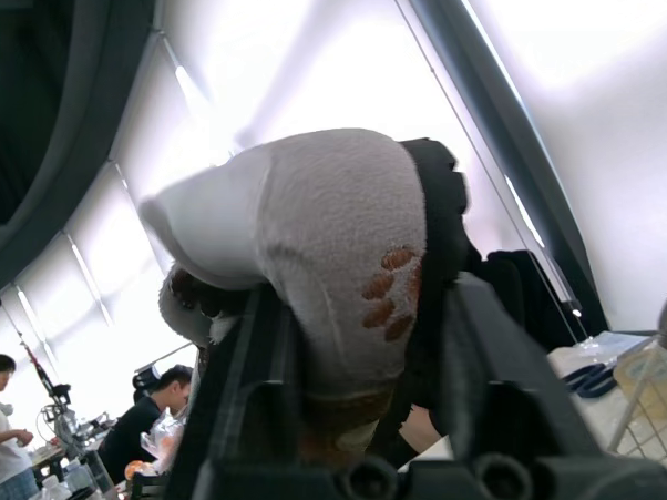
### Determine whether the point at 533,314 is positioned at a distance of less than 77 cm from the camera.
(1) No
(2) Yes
1

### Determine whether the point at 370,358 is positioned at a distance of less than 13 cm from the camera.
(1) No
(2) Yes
2

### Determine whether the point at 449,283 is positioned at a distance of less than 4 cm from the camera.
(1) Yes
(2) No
2

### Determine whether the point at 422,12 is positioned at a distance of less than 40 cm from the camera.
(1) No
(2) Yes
1

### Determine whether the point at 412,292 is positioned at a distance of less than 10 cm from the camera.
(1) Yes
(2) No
1

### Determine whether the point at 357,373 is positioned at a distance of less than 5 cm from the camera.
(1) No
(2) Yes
1

